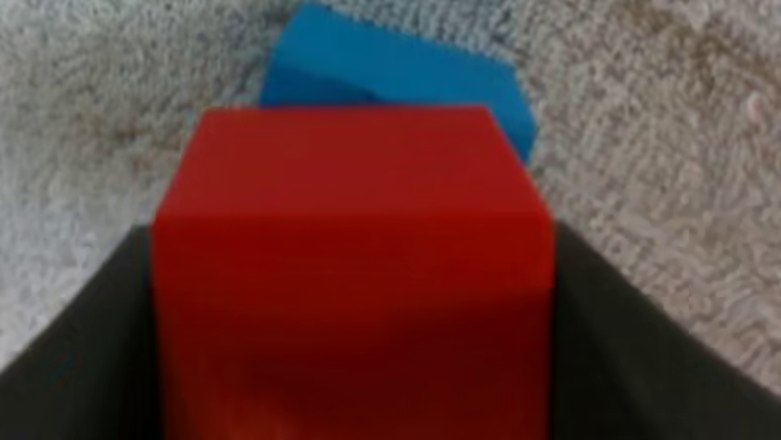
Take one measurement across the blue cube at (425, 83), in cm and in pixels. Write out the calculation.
Real span ≈ 4.2 cm
Edge pixels: (271, 51), (529, 105)
Apparent span = √((529 − 271)² + (105 − 51)²) = 264 px
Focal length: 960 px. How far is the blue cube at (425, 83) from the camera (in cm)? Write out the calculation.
Distance = focal length × real span ÷ apparent span = 960 × 4.2 ÷ 264 = 15.3 cm
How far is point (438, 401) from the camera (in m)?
0.104
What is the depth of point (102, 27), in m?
0.188
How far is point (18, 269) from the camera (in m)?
0.207
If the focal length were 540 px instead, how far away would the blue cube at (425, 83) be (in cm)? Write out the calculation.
Distance = focal length × real span ÷ apparent span = 540 × 4.2 ÷ 264 = 8.6 cm
